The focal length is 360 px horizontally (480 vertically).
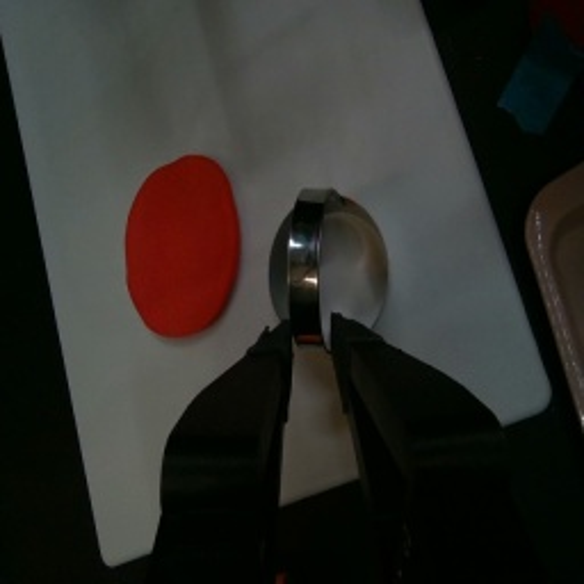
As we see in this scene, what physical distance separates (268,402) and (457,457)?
0.137 ft

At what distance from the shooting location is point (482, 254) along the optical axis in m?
0.165

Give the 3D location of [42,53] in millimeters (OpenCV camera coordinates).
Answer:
(-179, -130, 257)

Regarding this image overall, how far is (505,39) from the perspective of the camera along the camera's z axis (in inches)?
6.52

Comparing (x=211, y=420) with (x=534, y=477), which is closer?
(x=211, y=420)

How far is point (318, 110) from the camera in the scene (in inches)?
7.55

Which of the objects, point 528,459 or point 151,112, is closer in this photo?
point 528,459

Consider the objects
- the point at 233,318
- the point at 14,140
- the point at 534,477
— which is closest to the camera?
the point at 534,477

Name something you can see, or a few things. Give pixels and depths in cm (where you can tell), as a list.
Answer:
- white cutting board (138, 459): 21.6 cm
- red dough disc (183, 245): 20.4 cm
- round metal cutter (331, 254)

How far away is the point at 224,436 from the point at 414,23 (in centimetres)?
17.9

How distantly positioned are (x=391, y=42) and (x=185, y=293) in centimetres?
14.9

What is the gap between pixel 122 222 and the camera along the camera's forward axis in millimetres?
228

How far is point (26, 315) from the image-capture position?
0.250m

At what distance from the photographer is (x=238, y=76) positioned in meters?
0.207

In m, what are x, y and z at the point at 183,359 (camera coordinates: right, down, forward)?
(-0.062, 0.029, 0.210)

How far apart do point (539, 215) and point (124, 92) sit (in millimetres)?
243

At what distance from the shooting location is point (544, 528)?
154 mm

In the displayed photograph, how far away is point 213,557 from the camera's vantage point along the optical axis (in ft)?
0.213
